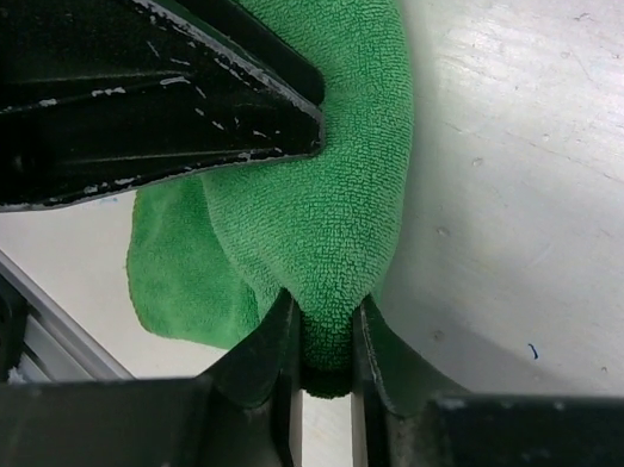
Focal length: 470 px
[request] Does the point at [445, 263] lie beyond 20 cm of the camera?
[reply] No.
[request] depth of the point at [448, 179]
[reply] From the lens, the point at [448, 179] is about 15.2 cm away.
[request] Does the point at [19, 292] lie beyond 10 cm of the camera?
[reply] Yes.
